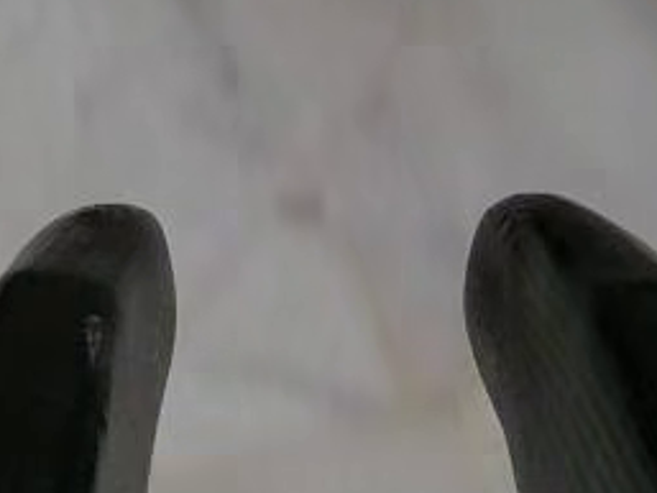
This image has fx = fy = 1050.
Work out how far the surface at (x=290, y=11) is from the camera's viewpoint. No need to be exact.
843mm.

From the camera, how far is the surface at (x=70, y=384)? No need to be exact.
65mm.

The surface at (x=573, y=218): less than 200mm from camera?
Yes.

